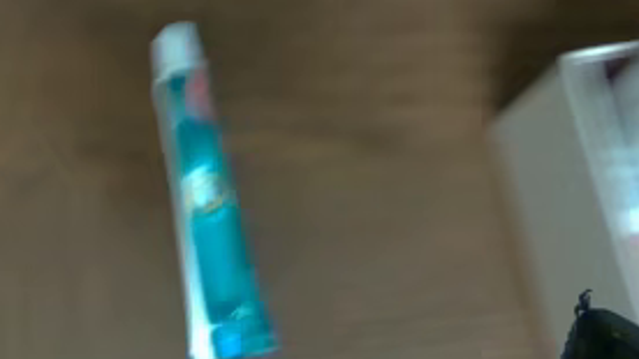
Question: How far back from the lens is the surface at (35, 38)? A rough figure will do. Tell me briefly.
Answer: The depth is 343 millimeters.

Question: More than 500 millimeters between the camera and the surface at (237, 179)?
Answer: Nope

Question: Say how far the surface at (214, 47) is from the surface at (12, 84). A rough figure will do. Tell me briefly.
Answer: Roughly 98 millimeters.

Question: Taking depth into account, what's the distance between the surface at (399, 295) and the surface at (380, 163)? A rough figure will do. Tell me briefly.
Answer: I get 58 millimeters.

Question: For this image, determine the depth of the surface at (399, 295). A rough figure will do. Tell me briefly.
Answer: Its depth is about 340 millimeters.

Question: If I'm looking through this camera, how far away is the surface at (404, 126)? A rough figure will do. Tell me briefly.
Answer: It's 357 millimeters away.

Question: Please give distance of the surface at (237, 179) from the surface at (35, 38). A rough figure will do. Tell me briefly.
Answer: 120 millimeters

